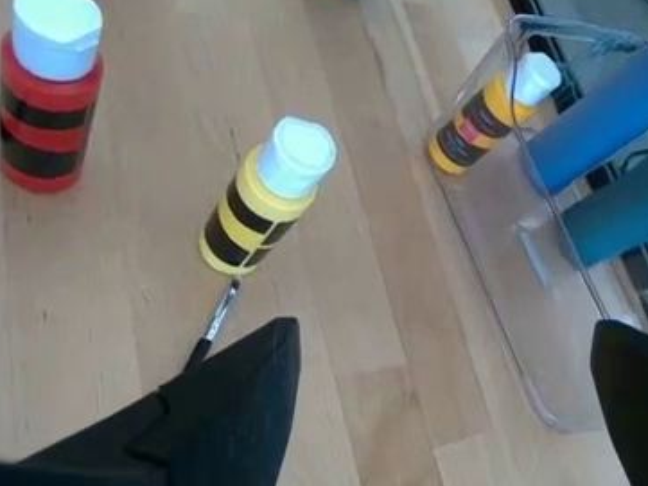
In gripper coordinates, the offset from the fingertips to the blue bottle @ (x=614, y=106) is five inches to the right, zero inches up and twelve inches forward.
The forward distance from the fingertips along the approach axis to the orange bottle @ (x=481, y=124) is eleven inches.
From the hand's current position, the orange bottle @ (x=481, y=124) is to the right.
